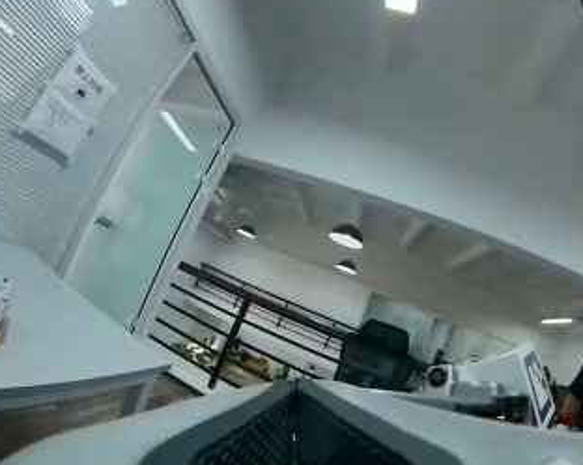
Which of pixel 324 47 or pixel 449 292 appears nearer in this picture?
pixel 324 47

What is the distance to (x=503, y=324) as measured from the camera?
4.978 m

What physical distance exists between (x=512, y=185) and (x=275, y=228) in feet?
14.575

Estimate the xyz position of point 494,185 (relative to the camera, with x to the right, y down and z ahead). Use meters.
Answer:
(1.771, -0.422, 2.136)

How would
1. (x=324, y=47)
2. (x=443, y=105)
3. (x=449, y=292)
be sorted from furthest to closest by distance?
(x=449, y=292)
(x=324, y=47)
(x=443, y=105)

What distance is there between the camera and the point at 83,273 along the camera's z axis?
1.591 meters

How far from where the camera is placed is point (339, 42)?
256.1 centimetres

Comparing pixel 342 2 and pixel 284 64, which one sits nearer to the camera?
pixel 342 2

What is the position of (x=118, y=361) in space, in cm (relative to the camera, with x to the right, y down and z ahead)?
(-46.7, 34.4, 65.1)

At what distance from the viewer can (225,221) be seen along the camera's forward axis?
555.2cm

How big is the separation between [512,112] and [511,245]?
1.481 meters

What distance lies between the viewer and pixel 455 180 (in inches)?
87.06

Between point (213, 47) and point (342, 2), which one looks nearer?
point (213, 47)

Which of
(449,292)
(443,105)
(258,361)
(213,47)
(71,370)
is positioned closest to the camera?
(71,370)

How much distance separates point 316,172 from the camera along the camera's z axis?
2439 millimetres

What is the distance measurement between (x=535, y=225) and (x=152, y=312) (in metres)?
3.361

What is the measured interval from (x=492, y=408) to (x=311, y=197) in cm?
547.6

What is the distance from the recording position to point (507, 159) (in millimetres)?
2191

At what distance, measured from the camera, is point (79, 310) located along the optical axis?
2.706 feet

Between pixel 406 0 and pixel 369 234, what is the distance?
4888 mm

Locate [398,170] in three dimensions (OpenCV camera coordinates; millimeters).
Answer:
(928, -540, 2323)

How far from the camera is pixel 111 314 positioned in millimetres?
1903

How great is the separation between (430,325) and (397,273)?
4.259 ft
